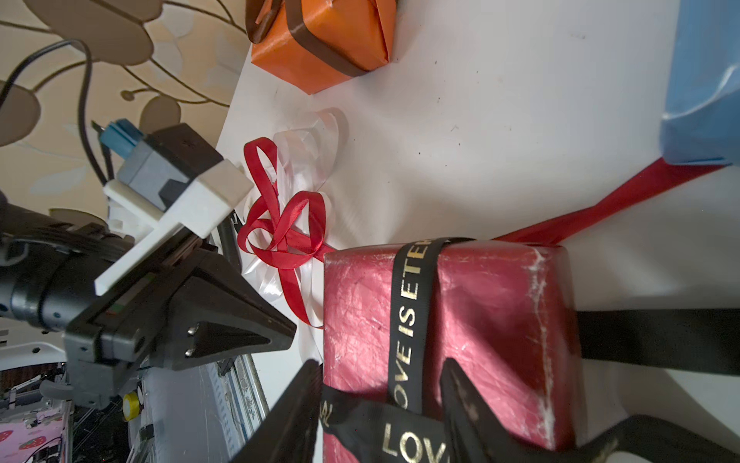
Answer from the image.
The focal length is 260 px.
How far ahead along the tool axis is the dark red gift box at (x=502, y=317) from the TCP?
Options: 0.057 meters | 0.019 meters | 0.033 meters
0.019 meters
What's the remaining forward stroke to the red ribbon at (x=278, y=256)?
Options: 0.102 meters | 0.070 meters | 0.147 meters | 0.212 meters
0.212 meters
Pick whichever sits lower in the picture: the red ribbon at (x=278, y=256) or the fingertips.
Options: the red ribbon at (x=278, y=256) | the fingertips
the fingertips
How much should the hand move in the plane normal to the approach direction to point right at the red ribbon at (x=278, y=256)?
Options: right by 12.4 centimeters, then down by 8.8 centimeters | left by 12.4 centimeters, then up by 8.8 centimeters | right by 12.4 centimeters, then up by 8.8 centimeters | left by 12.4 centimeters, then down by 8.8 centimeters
left by 12.4 centimeters, then down by 8.8 centimeters
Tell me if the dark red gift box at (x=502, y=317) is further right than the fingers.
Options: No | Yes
Yes
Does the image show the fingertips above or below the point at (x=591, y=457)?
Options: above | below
above
